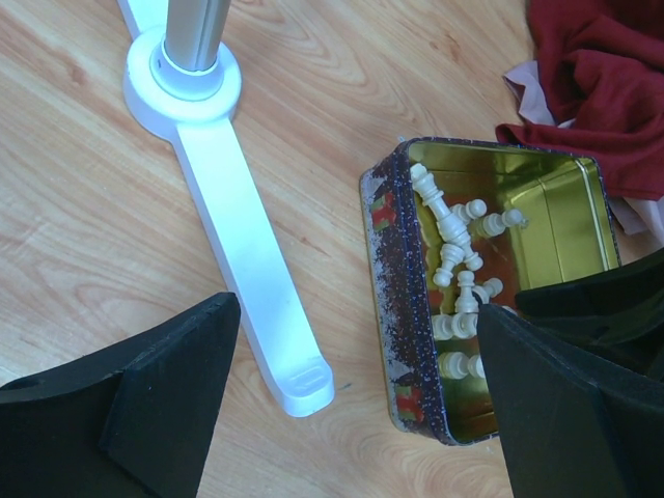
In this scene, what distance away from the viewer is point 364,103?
0.311 metres

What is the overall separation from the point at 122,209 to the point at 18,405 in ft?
0.643

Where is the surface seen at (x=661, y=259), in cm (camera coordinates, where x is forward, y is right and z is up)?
(19.2, 14.9, -0.5)

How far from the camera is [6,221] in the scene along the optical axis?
216 millimetres

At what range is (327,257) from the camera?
0.275 metres

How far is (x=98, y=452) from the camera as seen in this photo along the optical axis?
0.073m

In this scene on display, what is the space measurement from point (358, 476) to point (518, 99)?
32.1 cm

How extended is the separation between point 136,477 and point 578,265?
13.16 inches

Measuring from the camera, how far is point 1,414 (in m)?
0.054

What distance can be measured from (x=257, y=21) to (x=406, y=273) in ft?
0.624

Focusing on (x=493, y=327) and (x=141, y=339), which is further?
(x=493, y=327)

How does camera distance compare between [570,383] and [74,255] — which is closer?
[570,383]

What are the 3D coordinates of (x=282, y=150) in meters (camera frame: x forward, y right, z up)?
(0.279, -0.030, 0.060)

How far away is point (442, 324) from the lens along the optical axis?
0.280m

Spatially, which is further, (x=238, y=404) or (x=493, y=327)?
(x=238, y=404)

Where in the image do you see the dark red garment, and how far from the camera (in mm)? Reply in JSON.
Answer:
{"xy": [658, 83], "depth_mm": 308}

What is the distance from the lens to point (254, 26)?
0.291 metres

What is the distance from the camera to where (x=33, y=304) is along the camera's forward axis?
0.697 feet
